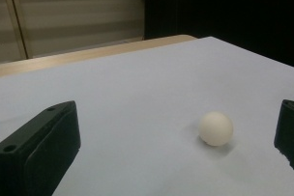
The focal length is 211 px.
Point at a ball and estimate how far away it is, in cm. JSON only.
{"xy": [216, 127], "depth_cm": 22.9}
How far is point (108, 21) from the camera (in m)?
1.591
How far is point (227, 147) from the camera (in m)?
0.251
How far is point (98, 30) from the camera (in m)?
1.570
